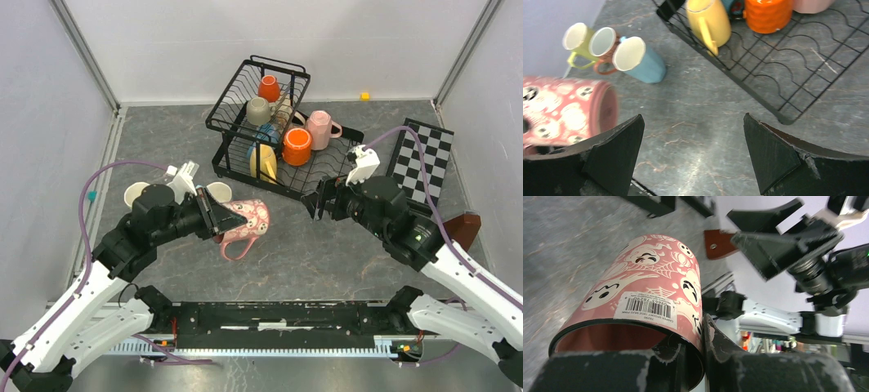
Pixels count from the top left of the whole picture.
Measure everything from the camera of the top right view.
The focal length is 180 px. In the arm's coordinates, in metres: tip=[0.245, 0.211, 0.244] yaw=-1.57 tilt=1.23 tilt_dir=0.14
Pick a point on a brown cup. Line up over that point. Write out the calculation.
Brown cup: pixel (602, 42)
Going straight down, the gripper lands at: (735, 140)
Error right in the picture ≈ -0.300 m
Error up in the picture ≈ 0.240 m
Picture right, in the arm's axes = (cos(yaw), sin(yaw)) = (cos(-1.57), sin(-1.57)) = (0.001, -1.000)
Picture up, in the arm's axes = (-sin(yaw), cos(yaw)) = (1.000, 0.001)
Move = error right × picture right + error up × picture up = -0.300 × (0.001, -1.000) + 0.240 × (1.000, 0.001) = (0.240, 0.300) m
Target = tip + move = (0.245, 0.211) + (0.240, 0.300) = (0.485, 0.511) m
Length of the move = √(0.240² + 0.300²) = 0.384 m
Lined up to begin with (within 0.02 m)? 0.384 ≥ 0.02, so no
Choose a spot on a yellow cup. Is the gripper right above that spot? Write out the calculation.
Yellow cup: pixel (708, 20)
Going straight down, the gripper lands at: (735, 140)
Error right in the picture ≈ -0.018 m
Error up in the picture ≈ 0.210 m
Picture right, in the arm's axes = (cos(yaw), sin(yaw)) = (cos(-1.57), sin(-1.57)) = (0.001, -1.000)
Picture up, in the arm's axes = (-sin(yaw), cos(yaw)) = (1.000, 0.001)
Move = error right × picture right + error up × picture up = -0.018 × (0.001, -1.000) + 0.210 × (1.000, 0.001) = (0.210, 0.018) m
Target = tip + move = (0.245, 0.211) + (0.210, 0.018) = (0.455, 0.229) m
Length of the move = √(0.210² + 0.018²) = 0.211 m
Lined up (within 0.02 m)? 0.211 ≥ 0.02, so no
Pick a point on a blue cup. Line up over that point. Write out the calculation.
Blue cup: pixel (641, 59)
Going straight down, the gripper lands at: (735, 140)
Error right in the picture ≈ -0.163 m
Error up in the picture ≈ 0.157 m
Picture right, in the arm's axes = (cos(yaw), sin(yaw)) = (cos(-1.57), sin(-1.57)) = (0.001, -1.000)
Picture up, in the arm's axes = (-sin(yaw), cos(yaw)) = (1.000, 0.001)
Move = error right × picture right + error up × picture up = -0.163 × (0.001, -1.000) + 0.157 × (1.000, 0.001) = (0.157, 0.163) m
Target = tip + move = (0.245, 0.211) + (0.157, 0.163) = (0.402, 0.374) m
Length of the move = √(0.157² + 0.163²) = 0.226 m
Lined up to begin with (within 0.02 m)? 0.226 ≥ 0.02, so no
